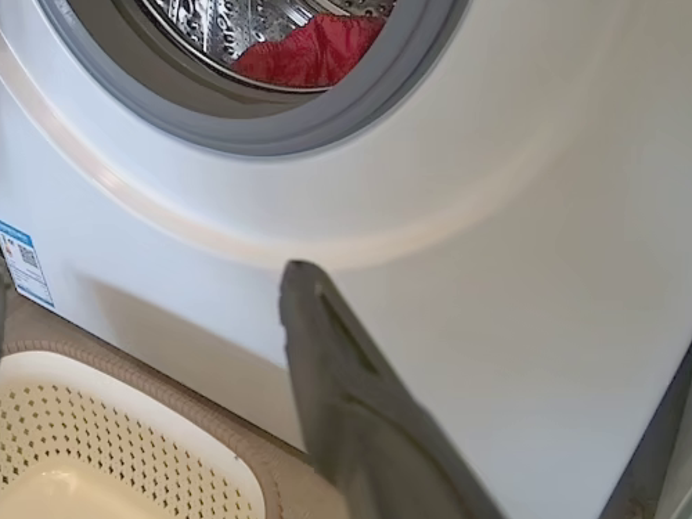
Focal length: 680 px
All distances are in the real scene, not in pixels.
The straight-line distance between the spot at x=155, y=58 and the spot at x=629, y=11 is 314 millimeters.
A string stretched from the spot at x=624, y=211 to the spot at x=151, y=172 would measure 318 millimeters.
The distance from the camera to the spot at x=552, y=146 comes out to 353 millimeters.
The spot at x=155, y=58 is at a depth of 488 millimeters.
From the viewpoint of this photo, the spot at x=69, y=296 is 701 millimeters away.
